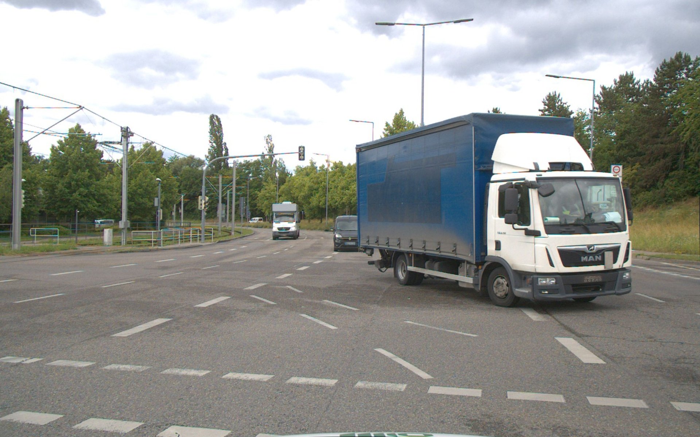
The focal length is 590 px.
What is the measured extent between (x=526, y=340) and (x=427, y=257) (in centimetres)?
739

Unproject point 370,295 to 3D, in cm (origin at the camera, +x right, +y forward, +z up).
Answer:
(34, 1305, -170)

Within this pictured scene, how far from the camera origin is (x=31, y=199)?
184 ft

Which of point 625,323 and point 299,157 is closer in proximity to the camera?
point 625,323

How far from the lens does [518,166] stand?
37.0 ft

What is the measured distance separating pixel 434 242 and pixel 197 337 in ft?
21.5

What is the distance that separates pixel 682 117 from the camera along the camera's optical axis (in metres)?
51.8

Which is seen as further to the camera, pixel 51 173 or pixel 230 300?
pixel 51 173

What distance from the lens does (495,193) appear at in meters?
10.8

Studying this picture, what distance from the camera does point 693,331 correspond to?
28.2 feet

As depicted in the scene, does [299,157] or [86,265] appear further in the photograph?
[299,157]

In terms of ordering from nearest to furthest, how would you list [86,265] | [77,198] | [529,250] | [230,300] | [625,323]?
[625,323]
[529,250]
[230,300]
[86,265]
[77,198]

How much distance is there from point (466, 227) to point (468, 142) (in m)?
1.67

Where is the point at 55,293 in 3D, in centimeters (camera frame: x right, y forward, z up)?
(-689, 1350, -172)

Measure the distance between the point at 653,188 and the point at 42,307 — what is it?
55.4 metres

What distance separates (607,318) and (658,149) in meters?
50.6

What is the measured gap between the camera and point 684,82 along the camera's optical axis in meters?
46.7

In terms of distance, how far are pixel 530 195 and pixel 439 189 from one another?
2.78m

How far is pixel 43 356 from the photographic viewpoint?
6997mm

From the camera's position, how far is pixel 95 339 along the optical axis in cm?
797

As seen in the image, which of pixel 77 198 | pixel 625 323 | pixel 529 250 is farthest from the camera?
pixel 77 198

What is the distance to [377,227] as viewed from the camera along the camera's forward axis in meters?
16.3

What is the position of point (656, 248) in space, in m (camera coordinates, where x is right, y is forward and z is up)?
(15.22, 29.85, -1.62)
